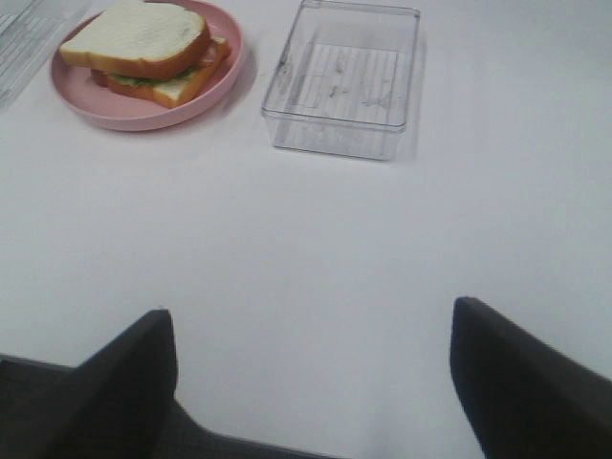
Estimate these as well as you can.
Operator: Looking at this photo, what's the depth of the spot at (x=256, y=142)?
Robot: 47.2 cm
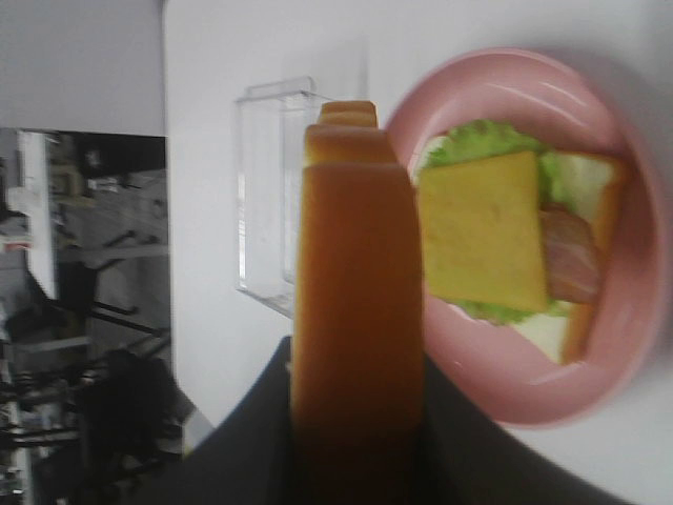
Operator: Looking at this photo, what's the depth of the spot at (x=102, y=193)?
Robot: 434.8 cm
